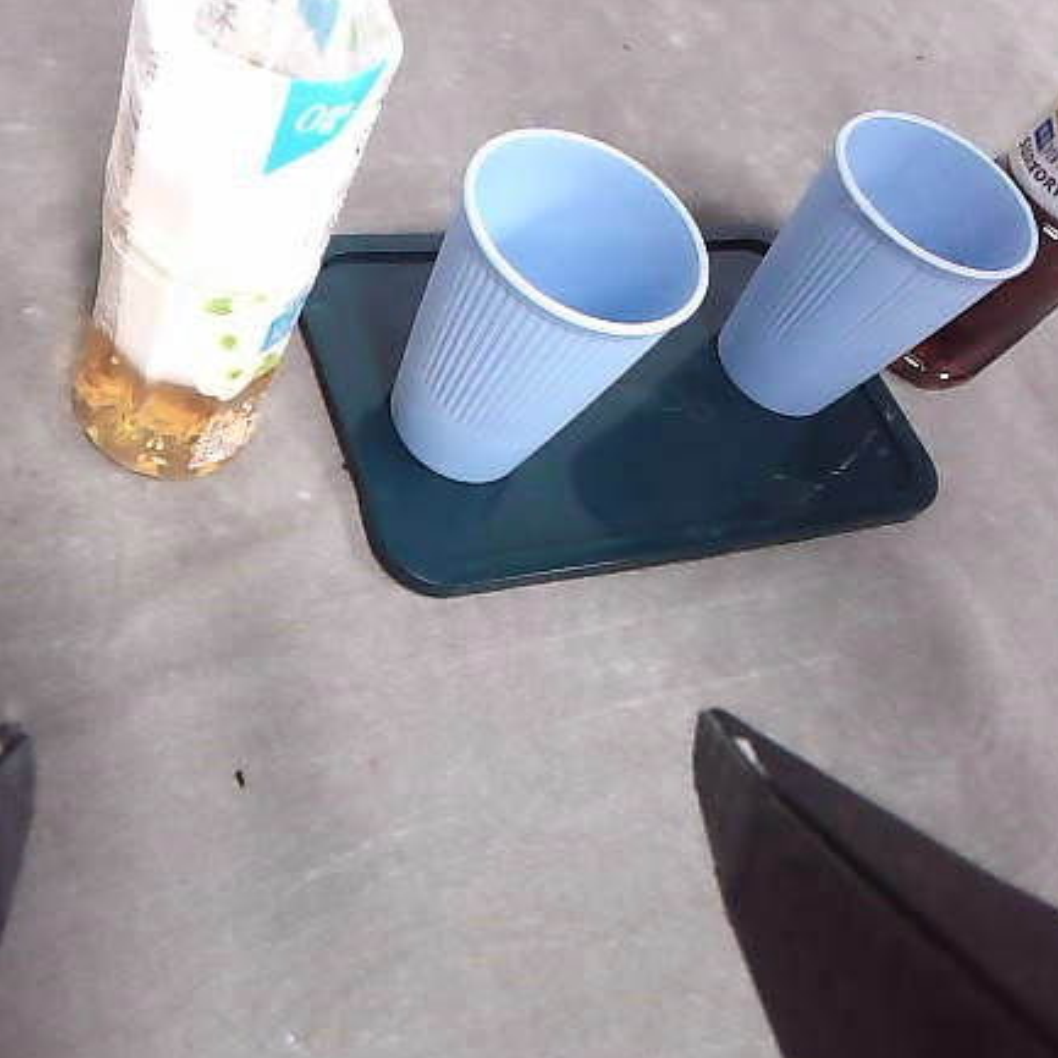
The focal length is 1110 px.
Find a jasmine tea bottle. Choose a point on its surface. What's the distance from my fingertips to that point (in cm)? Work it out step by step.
Where the fingertips would meet: pixel (377, 750), depth ≈ 12.3 cm
Jasmine tea bottle: pixel (230, 167), depth ≈ 25.8 cm
Ahead = object depth - fingertip depth = 25.8 - 12.3 = 13.5 cm
Right of the fingertips ≈ -3.3 cm
Down from the fingertips ≈ -10.3 cm
Distance = √(ahead² + right² + down²) = √(13.5² + (-3.3)² + (-10.3)²) = 17.3 cm
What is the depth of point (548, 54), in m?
0.575
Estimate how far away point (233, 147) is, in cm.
25.3
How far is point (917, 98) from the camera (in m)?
0.664
